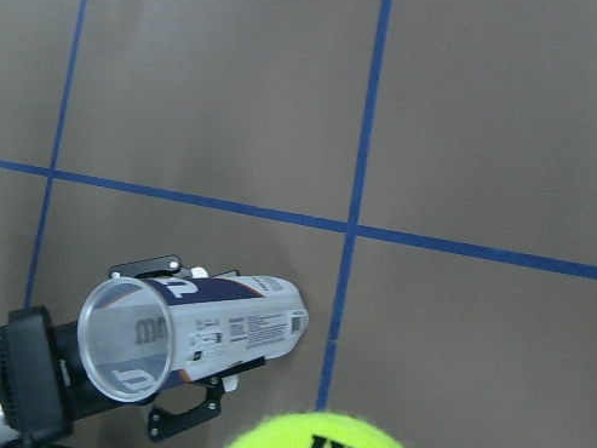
Estimate the camera's range to the spot at 480,350. Report lengths in cm. Leave out the unit.
46.1
How far off is the spot at 170,444 from the spot at 377,231 (cm)? Leave out the unit.
30.8
Guess how far the spot at 286,258 is from the lens. Report lengths in cm. Leave out the unit.
53.8
What's the camera depth reading for the spot at 316,206 (cm)? Leave out the unit.
52.8
Would the spot at 228,0 be more than 26 cm from the camera in this shot?
yes
